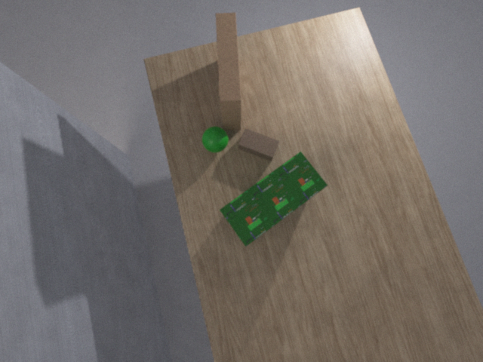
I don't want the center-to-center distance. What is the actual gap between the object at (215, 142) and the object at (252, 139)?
27mm.
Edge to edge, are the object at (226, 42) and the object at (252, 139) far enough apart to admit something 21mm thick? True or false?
False.
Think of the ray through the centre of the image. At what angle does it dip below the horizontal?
79°.
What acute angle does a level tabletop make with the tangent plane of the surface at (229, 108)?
90°.
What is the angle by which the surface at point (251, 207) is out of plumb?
90°.
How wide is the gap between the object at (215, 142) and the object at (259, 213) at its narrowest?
128mm.
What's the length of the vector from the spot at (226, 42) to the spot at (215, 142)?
216mm.
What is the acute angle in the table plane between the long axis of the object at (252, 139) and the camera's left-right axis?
22°.
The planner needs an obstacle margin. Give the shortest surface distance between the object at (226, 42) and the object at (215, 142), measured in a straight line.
9mm.
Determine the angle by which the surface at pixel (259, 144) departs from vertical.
90°.
